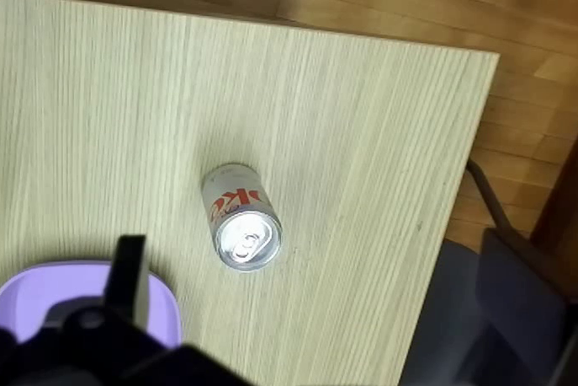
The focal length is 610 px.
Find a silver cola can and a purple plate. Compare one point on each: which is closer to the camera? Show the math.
Silver cola can: at (246, 230), depth ~ 48.1 cm
Purple plate: at (52, 283), depth ~ 60.5 cm
Comparison: 48.1 < 60.5
Closer: silver cola can
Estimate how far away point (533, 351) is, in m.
0.132
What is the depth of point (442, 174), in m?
0.590
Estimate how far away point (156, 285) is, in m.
0.598
